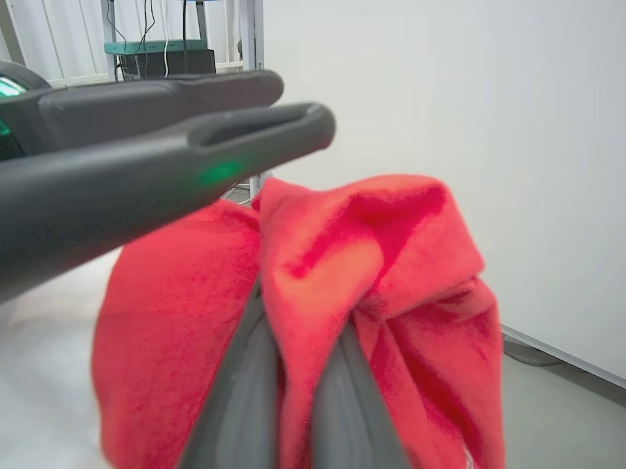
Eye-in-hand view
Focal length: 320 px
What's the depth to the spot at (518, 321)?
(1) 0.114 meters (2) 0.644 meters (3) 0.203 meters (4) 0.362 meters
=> 2
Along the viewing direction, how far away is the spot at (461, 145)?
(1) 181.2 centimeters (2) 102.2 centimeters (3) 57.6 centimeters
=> 3
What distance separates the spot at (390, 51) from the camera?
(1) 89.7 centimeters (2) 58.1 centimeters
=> 2
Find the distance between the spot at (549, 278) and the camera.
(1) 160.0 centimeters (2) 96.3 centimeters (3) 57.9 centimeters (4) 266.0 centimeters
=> 3
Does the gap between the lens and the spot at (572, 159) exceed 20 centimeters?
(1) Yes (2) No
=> 1
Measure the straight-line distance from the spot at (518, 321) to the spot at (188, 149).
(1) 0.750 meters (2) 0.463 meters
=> 1
